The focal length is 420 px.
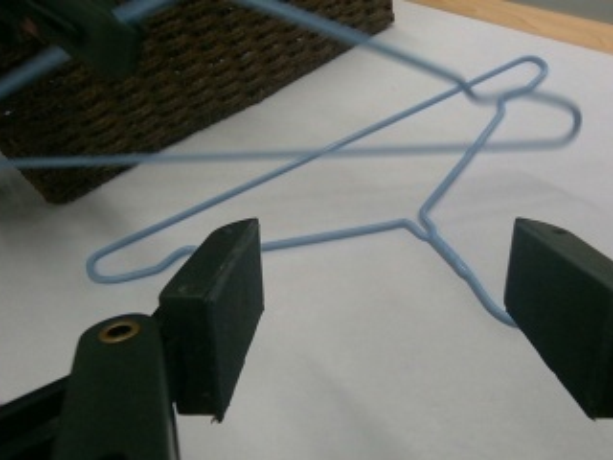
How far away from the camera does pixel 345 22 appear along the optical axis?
401 millimetres

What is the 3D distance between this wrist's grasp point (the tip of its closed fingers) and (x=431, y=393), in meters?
0.115

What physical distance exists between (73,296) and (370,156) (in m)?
0.222

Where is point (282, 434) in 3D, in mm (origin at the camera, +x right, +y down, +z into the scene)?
(-11, 95, 196)

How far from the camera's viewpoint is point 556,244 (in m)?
0.082

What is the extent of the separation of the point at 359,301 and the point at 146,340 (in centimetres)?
17.6

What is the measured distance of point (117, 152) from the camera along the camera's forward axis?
1.132 ft

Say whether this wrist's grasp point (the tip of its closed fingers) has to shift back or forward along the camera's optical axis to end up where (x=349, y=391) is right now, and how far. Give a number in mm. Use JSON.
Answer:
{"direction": "forward", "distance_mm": 91}

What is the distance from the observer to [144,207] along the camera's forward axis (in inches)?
12.71

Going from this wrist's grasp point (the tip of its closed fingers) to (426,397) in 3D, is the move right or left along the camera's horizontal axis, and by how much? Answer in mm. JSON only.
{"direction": "right", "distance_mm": 37}

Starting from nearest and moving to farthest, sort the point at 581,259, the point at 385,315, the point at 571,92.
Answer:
the point at 581,259 → the point at 385,315 → the point at 571,92

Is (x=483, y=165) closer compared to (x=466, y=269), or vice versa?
(x=466, y=269)

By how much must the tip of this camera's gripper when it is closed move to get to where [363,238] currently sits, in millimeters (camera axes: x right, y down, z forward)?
(17, -1, 150)

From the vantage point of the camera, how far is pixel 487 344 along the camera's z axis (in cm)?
20.1

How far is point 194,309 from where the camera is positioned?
0.069 m

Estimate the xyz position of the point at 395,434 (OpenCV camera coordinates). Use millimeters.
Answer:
(40, 92, 184)

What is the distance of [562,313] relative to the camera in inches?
3.07

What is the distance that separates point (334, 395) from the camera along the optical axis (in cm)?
20.2

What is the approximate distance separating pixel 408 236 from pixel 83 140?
0.251 meters

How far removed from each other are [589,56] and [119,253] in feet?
1.349

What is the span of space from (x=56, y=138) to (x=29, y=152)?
20 mm

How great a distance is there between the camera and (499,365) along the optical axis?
0.193m

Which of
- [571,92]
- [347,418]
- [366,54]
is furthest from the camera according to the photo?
[366,54]

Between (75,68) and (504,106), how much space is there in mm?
318

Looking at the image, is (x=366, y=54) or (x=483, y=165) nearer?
(x=483, y=165)

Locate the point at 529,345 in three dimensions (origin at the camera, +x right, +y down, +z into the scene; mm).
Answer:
(110, 57, 195)

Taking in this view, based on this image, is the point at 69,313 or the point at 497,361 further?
the point at 69,313
